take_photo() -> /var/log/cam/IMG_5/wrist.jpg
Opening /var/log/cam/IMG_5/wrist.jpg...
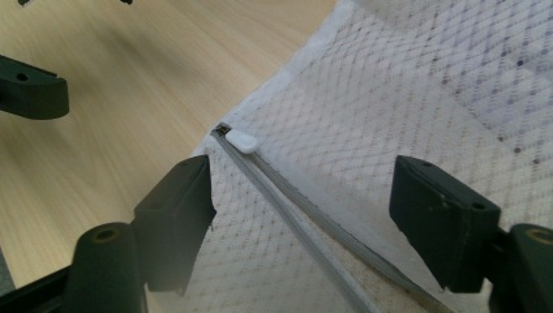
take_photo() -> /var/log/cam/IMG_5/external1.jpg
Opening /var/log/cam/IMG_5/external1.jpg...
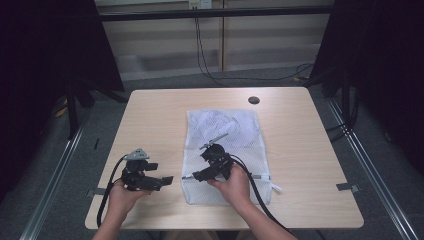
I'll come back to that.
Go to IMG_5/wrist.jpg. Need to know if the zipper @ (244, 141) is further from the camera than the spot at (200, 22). Nope
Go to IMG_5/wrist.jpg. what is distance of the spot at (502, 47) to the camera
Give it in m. 0.130 meters
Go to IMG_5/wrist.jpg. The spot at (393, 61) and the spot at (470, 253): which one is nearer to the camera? The spot at (470, 253)
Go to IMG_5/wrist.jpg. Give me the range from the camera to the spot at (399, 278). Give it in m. 0.121 meters
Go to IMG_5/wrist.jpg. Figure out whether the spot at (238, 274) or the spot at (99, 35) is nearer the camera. The spot at (238, 274)
